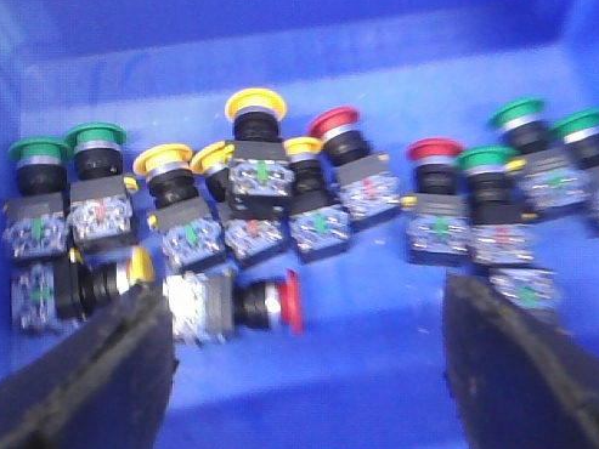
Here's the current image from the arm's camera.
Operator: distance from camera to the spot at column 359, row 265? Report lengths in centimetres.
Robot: Approximately 37.9 centimetres.
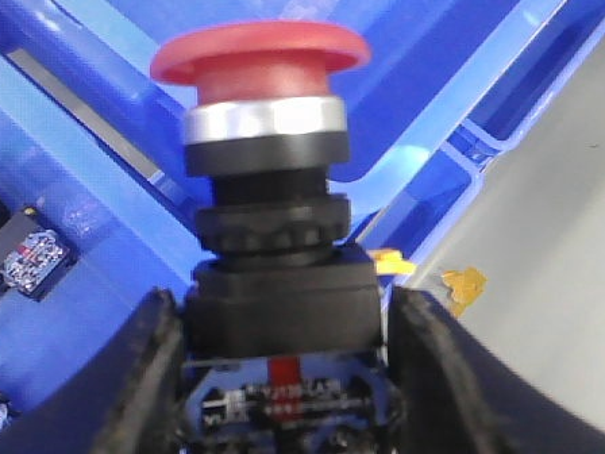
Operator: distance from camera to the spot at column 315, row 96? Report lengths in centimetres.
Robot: Approximately 10.4 centimetres.
